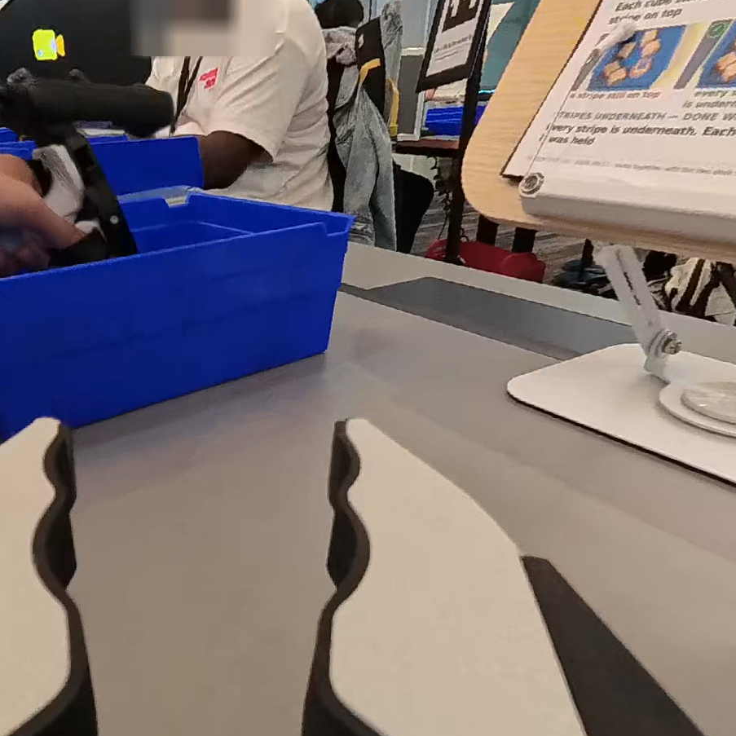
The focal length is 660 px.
**From where this photo was taken, how far away is the spot at <687, 390>?**
46.8 cm.

**depth from camera for the spot at <542, 130>**
43.6 cm.

**From where this photo was taken, how far away is the spot at <690, 409>?**
45.2 cm.

**I'd like the distance from the camera to the spot at <651, 401>.**
47.4 cm.

**In this picture, how far from the camera is the spot at <129, 153>?**
95.7 cm.

